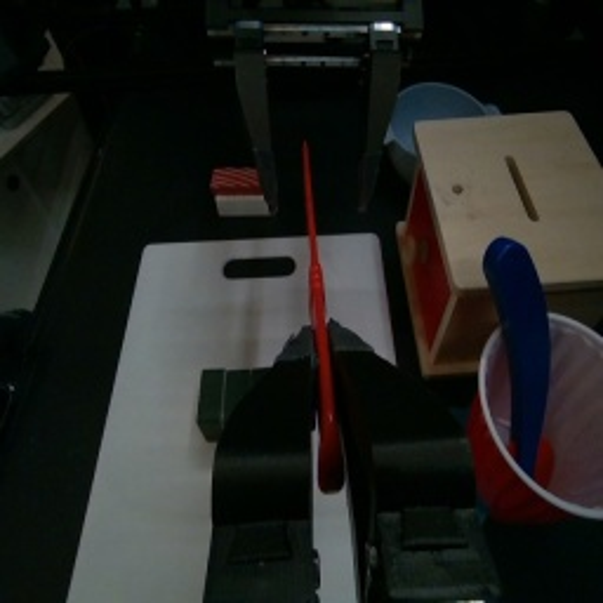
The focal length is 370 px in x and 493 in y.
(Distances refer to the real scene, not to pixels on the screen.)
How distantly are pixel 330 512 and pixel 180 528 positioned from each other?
0.406ft

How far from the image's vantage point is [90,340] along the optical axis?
38.0 cm

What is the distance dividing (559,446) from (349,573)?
0.592ft

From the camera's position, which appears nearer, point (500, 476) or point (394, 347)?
point (500, 476)

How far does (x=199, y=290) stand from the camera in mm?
404

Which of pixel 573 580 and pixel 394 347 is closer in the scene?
pixel 573 580

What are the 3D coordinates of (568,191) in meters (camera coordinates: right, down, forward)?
(0.221, -0.069, 0.304)

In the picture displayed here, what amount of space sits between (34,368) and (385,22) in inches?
15.53

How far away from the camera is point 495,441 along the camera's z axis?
0.746ft

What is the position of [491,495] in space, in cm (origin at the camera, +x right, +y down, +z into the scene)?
(13.6, 10.5, 26.4)

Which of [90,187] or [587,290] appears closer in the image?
[587,290]

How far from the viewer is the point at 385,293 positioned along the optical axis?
39.8 cm

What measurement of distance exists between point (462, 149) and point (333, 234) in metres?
0.158

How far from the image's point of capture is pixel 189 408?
0.345 metres

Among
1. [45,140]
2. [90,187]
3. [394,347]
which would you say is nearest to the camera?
[394,347]

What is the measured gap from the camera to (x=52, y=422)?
34.2cm

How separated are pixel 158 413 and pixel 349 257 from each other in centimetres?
23.4

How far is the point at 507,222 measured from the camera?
29.2 centimetres

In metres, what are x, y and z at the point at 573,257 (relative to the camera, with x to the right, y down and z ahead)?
(0.203, -0.025, 0.274)

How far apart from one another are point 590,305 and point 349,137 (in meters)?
0.328

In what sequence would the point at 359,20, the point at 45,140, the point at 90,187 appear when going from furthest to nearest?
the point at 45,140, the point at 90,187, the point at 359,20

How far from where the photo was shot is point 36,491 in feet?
1.033

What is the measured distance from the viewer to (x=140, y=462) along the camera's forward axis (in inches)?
12.74
